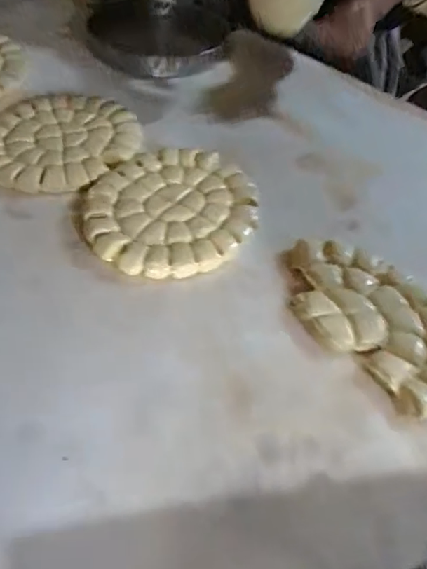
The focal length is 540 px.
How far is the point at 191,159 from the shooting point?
0.899 meters

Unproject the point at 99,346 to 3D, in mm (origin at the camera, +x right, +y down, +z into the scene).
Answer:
(-139, 76, 663)

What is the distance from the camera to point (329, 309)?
0.710 m

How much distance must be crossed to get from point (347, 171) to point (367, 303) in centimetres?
33.6

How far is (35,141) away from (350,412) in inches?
26.25

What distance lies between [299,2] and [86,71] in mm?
500

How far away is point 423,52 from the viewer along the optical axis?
189.5cm

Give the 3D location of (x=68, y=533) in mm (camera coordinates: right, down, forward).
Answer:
(-143, 245, 538)

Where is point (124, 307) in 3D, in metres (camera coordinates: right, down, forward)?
(-0.116, 0.030, 0.706)

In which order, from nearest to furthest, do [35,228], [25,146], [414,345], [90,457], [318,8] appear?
[90,457], [414,345], [35,228], [25,146], [318,8]

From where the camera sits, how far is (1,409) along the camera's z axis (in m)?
0.603

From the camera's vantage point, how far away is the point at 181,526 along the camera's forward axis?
550mm

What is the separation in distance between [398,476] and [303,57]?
949 mm

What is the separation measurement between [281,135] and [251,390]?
0.526m

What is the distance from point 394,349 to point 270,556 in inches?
11.74

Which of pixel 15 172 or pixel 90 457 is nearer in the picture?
pixel 90 457

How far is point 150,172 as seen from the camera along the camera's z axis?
88.0 centimetres

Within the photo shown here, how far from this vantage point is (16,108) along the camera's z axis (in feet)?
3.086

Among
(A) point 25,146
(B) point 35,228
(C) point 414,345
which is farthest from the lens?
(A) point 25,146

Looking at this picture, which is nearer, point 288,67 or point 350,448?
point 350,448

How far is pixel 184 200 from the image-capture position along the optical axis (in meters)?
0.832

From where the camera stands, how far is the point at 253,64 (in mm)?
1177

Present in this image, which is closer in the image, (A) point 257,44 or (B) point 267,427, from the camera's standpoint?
(B) point 267,427
